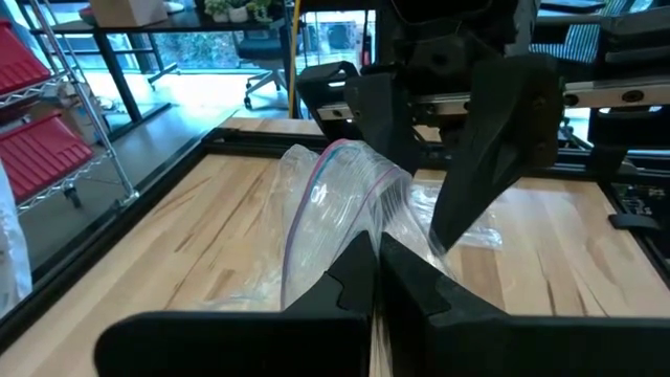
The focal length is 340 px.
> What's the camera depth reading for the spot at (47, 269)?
1.47 meters
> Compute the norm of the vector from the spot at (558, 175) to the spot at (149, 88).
3.85 meters
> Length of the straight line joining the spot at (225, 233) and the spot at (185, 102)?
3.07 meters
